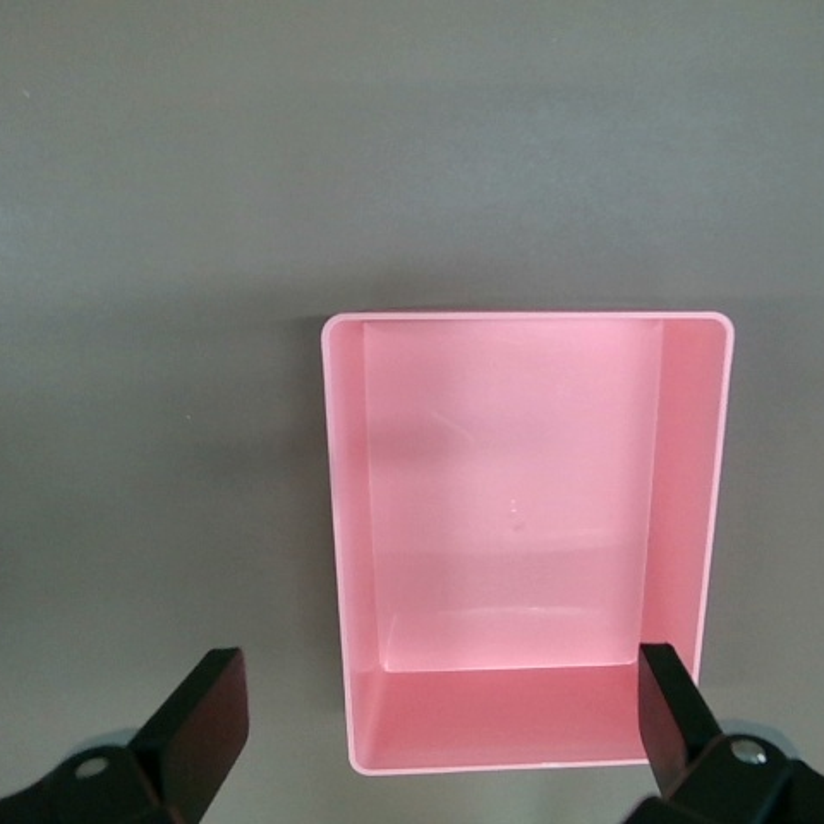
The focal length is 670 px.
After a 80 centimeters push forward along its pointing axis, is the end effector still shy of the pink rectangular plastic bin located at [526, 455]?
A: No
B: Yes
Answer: A: No
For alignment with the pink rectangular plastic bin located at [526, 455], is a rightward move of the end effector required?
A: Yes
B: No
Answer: A: Yes
